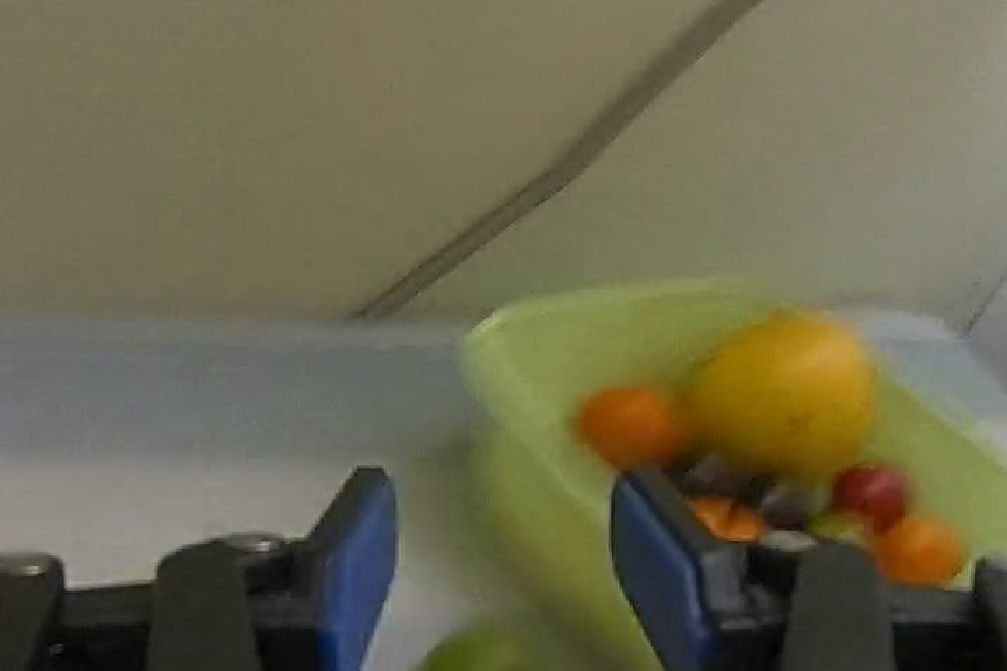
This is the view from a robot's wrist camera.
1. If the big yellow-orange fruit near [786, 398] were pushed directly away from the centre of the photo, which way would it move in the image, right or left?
right
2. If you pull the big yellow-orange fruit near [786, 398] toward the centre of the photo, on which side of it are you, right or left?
left
